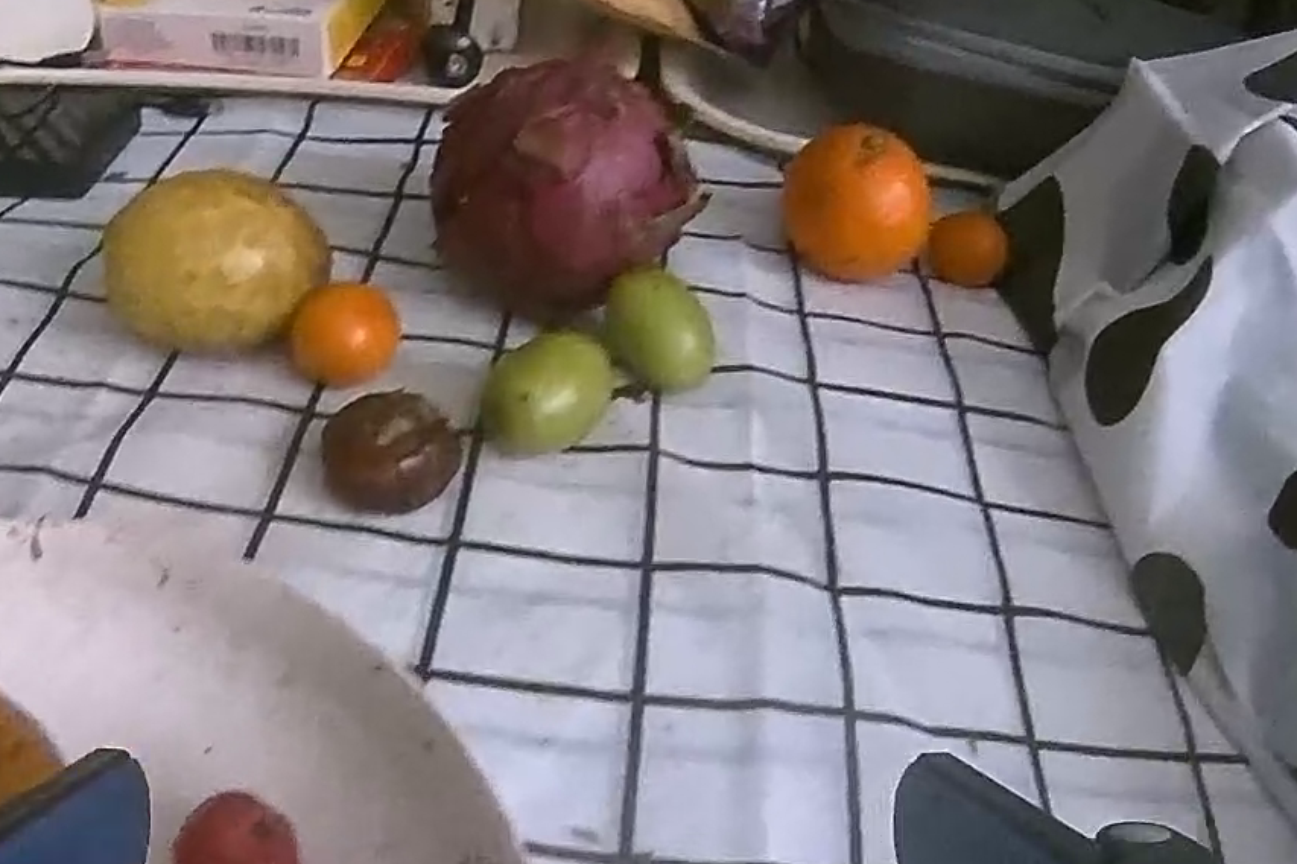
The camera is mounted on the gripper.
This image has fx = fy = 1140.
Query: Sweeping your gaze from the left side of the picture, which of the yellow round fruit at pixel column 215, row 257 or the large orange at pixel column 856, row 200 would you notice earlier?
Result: The yellow round fruit
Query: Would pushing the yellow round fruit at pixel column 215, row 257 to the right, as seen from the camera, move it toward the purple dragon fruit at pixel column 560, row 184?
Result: Yes
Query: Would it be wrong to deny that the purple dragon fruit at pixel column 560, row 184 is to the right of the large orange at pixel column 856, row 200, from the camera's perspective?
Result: No
